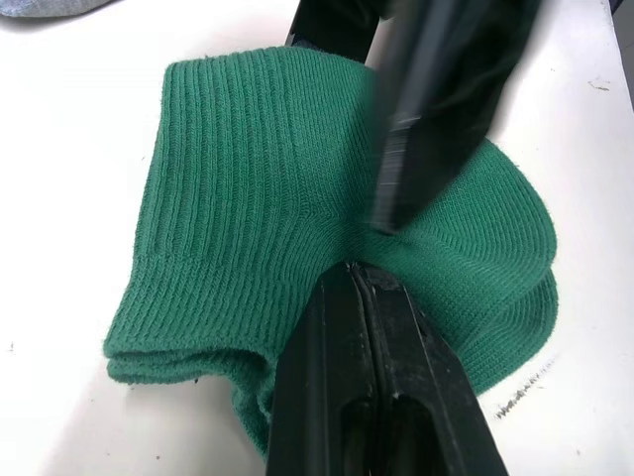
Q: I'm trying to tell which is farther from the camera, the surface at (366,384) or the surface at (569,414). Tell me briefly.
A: The surface at (569,414) is further away.
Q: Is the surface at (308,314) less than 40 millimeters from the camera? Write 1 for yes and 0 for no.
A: 0
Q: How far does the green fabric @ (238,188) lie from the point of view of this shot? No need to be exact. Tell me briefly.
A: Looks like 93 millimeters.
